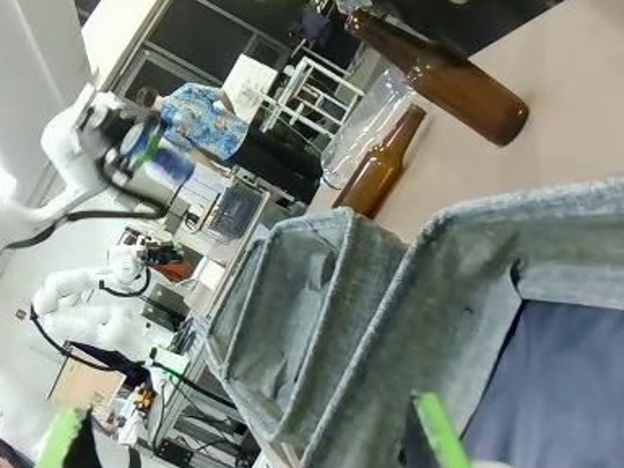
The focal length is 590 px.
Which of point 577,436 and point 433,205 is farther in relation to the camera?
point 433,205

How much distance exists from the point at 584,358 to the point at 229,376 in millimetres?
505

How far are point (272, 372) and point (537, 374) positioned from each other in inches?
18.20

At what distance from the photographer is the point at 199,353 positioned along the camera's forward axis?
238.5 cm

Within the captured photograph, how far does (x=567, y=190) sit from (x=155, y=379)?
237.8cm

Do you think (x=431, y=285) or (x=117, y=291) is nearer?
(x=431, y=285)

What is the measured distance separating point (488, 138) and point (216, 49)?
545.4 centimetres

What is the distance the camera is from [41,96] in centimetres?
446.1

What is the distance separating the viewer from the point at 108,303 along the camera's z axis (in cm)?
289.3

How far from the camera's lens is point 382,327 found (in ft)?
1.33

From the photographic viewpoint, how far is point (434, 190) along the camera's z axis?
2.191 feet

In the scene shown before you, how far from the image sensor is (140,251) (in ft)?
8.88

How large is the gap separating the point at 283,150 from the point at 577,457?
188.36 inches

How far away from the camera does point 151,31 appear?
5.43m

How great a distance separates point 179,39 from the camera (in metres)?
5.51

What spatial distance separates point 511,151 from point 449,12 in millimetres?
835

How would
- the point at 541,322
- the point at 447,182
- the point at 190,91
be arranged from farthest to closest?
the point at 190,91
the point at 447,182
the point at 541,322

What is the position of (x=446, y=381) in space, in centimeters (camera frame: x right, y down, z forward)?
(10.0, 10.6, 41.2)

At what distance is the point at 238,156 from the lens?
486.8cm

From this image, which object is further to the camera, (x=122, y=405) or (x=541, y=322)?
(x=122, y=405)

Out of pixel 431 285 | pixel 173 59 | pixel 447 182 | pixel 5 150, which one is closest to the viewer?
pixel 431 285

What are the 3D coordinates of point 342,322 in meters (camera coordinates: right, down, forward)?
(0.026, 0.074, 0.489)

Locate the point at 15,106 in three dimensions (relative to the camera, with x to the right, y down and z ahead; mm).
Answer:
(-2261, -1005, 4022)
